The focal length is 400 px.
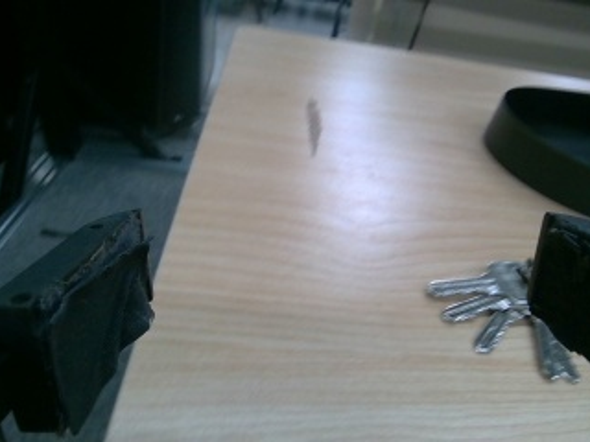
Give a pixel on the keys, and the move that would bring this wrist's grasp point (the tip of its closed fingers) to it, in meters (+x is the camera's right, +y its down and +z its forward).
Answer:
[498, 304], offset (0.077, 0.030, 0.059)

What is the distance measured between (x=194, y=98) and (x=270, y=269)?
1230mm

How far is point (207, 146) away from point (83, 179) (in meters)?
1.079

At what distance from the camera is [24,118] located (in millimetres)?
964

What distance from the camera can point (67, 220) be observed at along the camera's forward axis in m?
1.017

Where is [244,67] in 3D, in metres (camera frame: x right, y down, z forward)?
(-0.046, -0.139, 0.360)

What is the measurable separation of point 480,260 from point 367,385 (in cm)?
10.1

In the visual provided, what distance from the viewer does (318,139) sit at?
271mm

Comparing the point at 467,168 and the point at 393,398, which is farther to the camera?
the point at 467,168

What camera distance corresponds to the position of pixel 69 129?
1166 millimetres

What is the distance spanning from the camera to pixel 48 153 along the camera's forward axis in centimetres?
118.4

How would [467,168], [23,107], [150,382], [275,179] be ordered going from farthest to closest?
[23,107] > [467,168] > [275,179] > [150,382]

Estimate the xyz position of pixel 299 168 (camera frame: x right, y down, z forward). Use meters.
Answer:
(0.003, -0.031, 0.236)

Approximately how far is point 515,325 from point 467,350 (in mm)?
32

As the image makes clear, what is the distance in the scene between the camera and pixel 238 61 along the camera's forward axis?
14.50 inches

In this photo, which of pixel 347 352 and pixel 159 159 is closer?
pixel 347 352

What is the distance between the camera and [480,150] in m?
0.305

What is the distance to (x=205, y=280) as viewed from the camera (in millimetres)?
155
